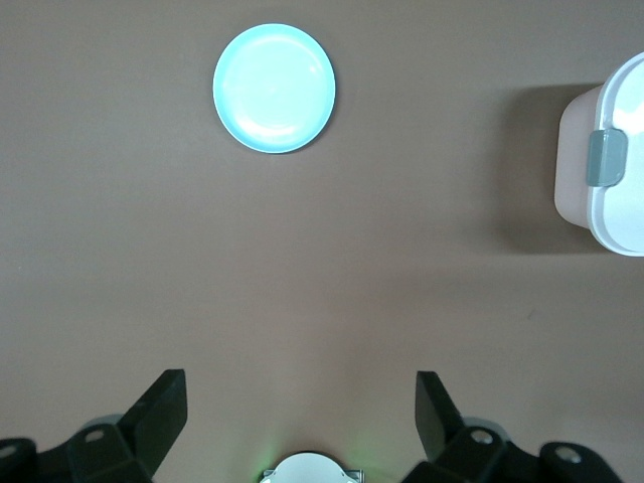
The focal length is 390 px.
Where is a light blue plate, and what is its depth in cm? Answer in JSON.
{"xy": [274, 85], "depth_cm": 59.4}
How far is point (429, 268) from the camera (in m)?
0.642
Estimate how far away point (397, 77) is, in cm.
59.0
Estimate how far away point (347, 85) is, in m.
0.595
